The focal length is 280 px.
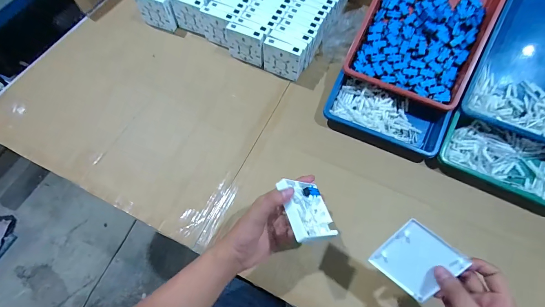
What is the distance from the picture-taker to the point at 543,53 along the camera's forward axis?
55.0 cm

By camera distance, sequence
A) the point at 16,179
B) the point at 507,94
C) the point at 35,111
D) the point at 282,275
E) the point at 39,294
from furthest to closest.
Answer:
the point at 16,179 > the point at 39,294 > the point at 35,111 > the point at 507,94 > the point at 282,275

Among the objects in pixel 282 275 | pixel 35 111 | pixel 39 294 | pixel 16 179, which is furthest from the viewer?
pixel 16 179

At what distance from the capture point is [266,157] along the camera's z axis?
591mm

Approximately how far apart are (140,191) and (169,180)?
58 mm

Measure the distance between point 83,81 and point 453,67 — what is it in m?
0.814

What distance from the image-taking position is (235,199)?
1.804 feet

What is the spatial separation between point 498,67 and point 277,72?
44.7 centimetres

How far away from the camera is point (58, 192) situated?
1.282 meters

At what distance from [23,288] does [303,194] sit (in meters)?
1.384

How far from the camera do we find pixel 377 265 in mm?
376

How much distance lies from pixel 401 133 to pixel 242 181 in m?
0.341

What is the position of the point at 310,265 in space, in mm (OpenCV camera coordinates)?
(66, 194, 488)

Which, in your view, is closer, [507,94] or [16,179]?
[507,94]

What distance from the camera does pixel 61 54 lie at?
2.214 feet

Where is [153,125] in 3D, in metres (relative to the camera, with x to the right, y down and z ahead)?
(-0.267, -0.064, 0.631)

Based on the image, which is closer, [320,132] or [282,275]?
[282,275]

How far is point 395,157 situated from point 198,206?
0.404m

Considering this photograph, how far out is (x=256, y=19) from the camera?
626 millimetres

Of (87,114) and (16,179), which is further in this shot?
(16,179)

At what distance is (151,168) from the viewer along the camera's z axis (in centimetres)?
57.9

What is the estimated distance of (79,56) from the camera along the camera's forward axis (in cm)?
67.3

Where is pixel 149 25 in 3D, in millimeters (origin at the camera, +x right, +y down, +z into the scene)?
(-316, -327, 721)
